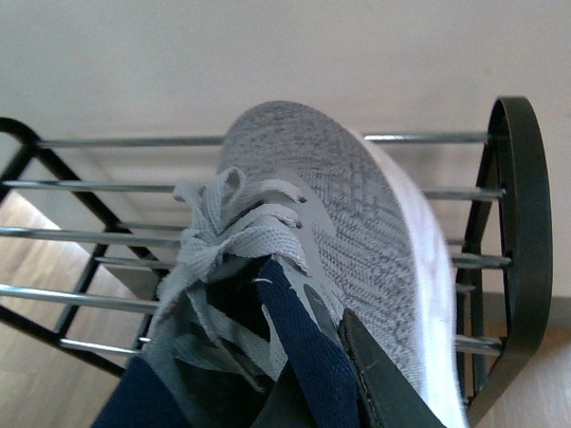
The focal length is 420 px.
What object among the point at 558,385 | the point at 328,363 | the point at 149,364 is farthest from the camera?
the point at 558,385

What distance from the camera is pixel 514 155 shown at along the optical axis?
0.241 metres

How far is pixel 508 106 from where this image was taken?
26.3 centimetres

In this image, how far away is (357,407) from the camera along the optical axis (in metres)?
0.071

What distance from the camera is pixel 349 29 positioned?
0.318m

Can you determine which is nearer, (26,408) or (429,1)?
(429,1)

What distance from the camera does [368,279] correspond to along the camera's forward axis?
0.459 ft

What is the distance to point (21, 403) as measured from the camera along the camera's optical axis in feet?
2.754

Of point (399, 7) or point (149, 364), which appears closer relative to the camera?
point (149, 364)

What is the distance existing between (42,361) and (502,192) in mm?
961

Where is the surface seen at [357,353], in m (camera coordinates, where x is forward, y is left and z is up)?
(0.078, -0.014, -0.026)

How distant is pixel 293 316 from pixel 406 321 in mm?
67

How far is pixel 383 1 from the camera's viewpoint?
299 millimetres

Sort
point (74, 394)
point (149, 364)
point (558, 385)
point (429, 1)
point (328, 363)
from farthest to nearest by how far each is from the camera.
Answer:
point (74, 394), point (558, 385), point (429, 1), point (149, 364), point (328, 363)

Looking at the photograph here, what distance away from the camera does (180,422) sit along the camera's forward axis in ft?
0.360

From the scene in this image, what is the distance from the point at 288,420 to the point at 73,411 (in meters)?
0.921

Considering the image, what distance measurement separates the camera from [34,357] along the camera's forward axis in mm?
898

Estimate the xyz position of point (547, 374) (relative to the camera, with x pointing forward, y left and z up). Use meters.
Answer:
(0.658, -0.427, -0.262)

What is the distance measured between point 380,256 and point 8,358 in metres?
1.031

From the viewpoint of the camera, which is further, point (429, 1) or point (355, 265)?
point (429, 1)

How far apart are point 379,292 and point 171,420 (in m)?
0.072

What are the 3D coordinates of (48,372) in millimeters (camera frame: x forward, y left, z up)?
(871, 491, -329)

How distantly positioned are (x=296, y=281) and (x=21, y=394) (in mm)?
1000
